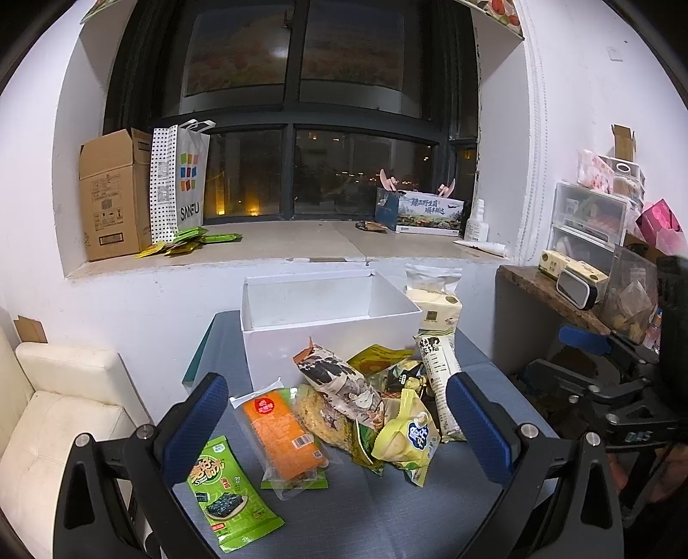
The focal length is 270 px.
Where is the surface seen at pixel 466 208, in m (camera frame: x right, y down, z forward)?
(0.536, -0.376, 0.977)

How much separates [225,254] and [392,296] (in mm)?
423

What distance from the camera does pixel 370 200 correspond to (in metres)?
1.14

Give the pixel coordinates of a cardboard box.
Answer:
(116, 194)

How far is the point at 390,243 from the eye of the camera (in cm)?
81.0

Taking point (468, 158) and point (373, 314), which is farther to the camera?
point (468, 158)

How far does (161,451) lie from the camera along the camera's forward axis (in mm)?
57

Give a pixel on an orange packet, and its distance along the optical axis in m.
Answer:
[284,434], 0.286 m

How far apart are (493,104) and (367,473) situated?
1.19 metres

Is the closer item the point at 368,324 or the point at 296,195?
the point at 368,324

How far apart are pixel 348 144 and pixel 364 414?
107.6 centimetres

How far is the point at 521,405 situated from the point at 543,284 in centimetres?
43.7

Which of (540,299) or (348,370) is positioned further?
(540,299)

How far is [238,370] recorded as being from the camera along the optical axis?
17.33 inches

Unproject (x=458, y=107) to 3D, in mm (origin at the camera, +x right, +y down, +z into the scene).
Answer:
(575, -924, 937)

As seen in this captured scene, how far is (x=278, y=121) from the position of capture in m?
0.88

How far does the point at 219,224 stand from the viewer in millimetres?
1012

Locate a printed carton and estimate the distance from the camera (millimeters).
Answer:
(426, 211), 945 millimeters

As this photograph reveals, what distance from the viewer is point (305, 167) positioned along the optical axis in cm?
102.7

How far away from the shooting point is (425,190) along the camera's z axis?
1.17m

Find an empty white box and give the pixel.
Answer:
(327, 318)

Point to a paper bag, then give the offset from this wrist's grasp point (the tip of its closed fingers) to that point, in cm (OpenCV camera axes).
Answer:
[181, 181], offset (-54.2, -43.6, 59.5)

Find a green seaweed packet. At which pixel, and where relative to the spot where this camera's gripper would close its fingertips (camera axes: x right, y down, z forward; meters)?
(228, 490), offset (-0.126, 0.184, 0.092)
